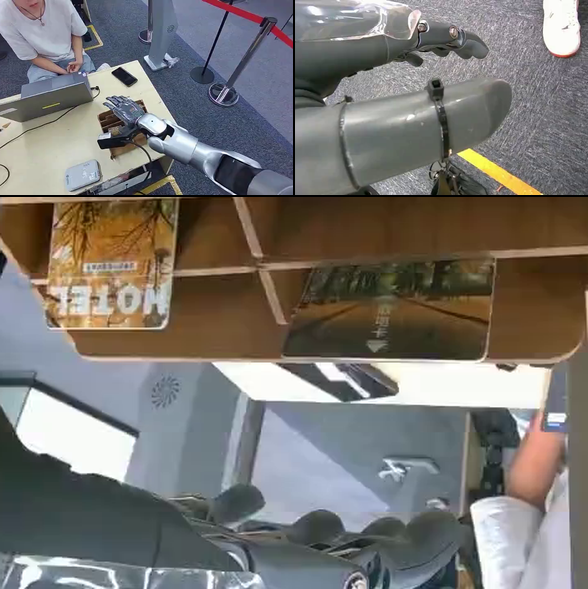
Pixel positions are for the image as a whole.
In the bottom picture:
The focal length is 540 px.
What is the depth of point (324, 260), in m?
0.158
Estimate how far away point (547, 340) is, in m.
0.155
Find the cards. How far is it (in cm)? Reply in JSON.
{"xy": [388, 308], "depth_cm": 14.2}
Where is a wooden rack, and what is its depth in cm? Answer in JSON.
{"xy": [548, 242], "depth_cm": 13.9}
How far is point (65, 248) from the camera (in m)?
0.187
